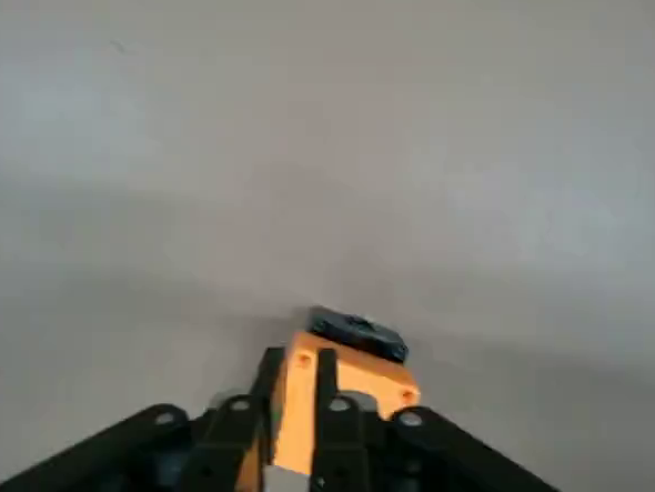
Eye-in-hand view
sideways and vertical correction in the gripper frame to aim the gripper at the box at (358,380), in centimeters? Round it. Right: 3 centimetres, down: 5 centimetres
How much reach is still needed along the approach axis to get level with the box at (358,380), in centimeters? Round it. 9 centimetres
